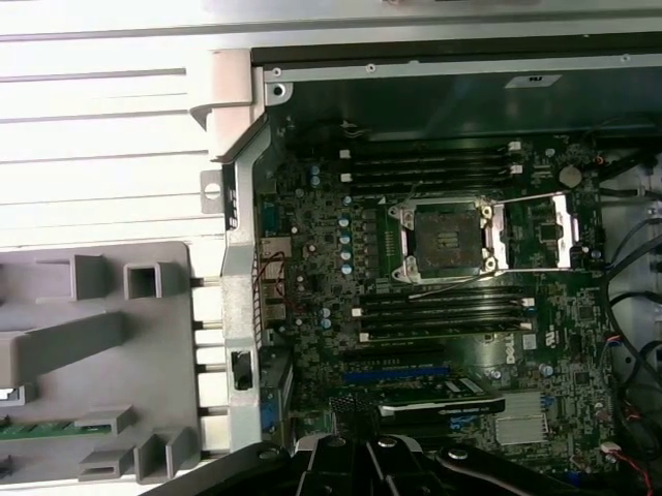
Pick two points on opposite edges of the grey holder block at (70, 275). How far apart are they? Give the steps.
Actual size: about 3.6 cm
Opposite edges: (70, 256), (72, 301)
Size in the image = sqrt((72 - 70)^2 + (301 - 256)^2) = 45 px
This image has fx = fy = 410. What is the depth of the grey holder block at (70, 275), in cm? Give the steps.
Depth = focal length * actual size / size in the image = 410 * 3.6 / 45 = 32.8 cm
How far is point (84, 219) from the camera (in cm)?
37.9
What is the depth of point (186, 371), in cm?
37.2
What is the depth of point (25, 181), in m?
0.379
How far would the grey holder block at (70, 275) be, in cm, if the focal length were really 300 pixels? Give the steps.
Depth = focal length * actual size / size in the image = 300 * 3.6 / 45 = 24.0 cm
